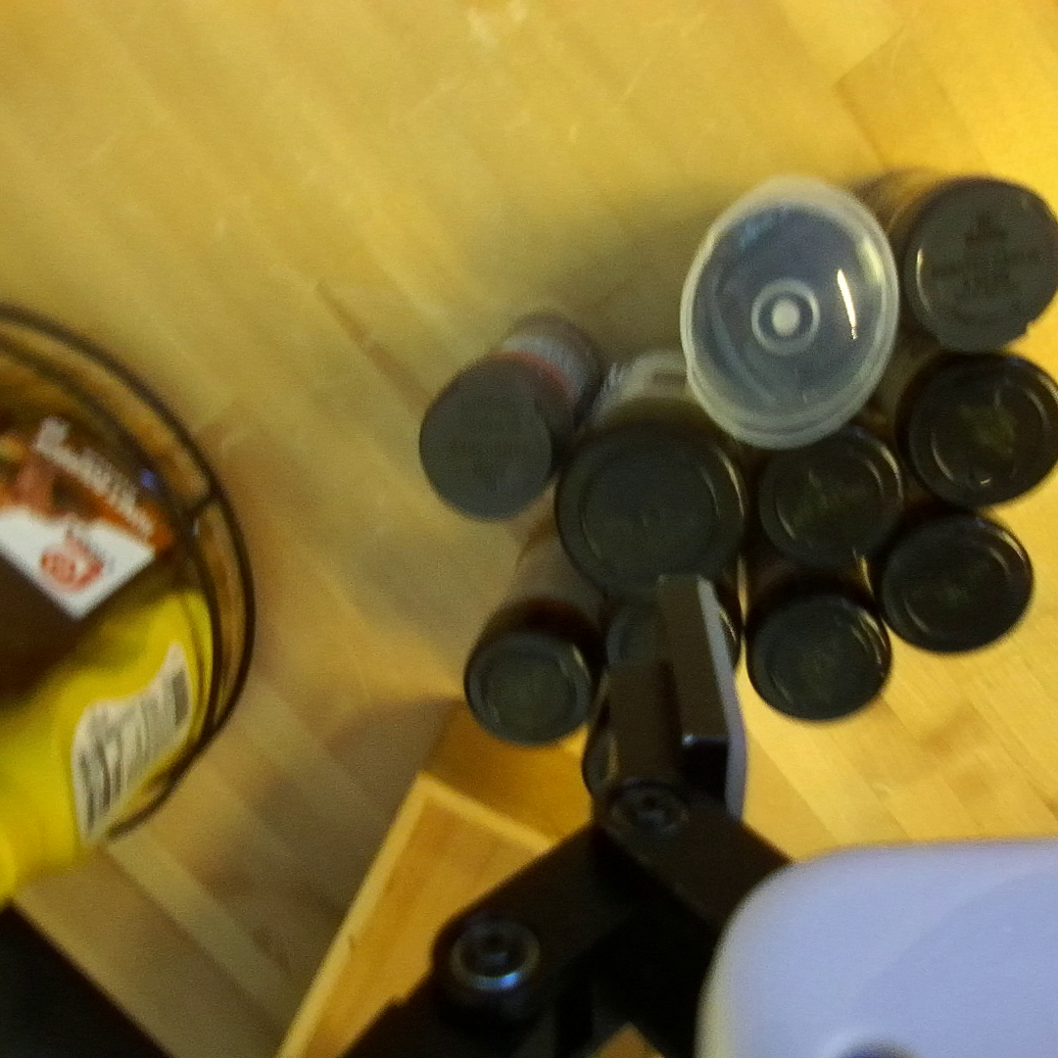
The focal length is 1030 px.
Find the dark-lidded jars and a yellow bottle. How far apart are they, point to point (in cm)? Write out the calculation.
Dark-lidded jars: at (650, 506), depth ≈ 28.6 cm
Yellow bottle: at (48, 765), depth ≈ 33.6 cm
Offset across the image ≈ 21.0 cm
Depth offset = 33.6 - 28.6 = 5.0 cm
Total distance = √(offset across the image² + depth offset²) = √(21.0² + 5.0²) = 21.6 cm
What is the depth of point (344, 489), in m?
0.437
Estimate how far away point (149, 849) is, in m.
0.523
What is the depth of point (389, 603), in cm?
45.4
